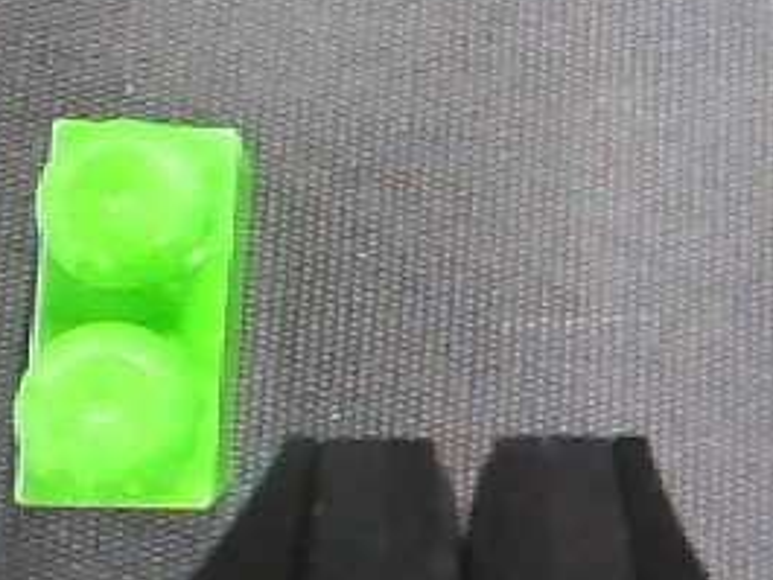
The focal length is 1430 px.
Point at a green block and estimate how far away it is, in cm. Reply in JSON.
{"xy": [126, 392], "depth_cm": 22.0}
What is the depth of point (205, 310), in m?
0.234
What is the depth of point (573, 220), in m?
0.278
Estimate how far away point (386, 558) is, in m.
0.093
